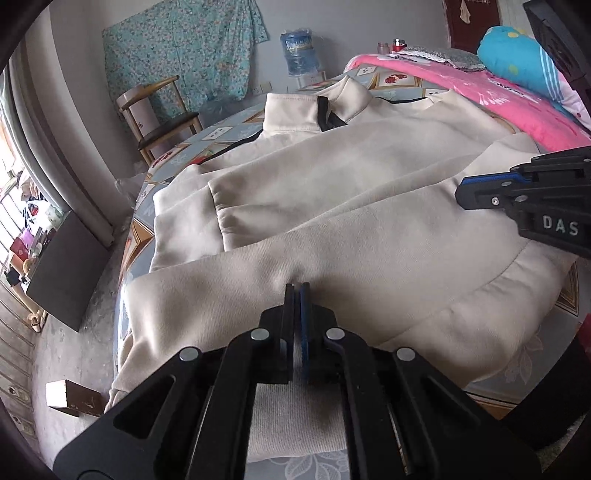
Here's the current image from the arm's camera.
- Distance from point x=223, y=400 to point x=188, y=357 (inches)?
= 1.0
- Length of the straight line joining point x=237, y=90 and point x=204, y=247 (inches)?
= 75.3
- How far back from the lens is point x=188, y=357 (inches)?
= 2.5
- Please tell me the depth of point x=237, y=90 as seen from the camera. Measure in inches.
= 62.0
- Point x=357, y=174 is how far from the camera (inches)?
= 8.0
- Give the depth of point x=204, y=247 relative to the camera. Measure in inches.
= 6.3
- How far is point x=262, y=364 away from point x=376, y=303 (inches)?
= 2.7
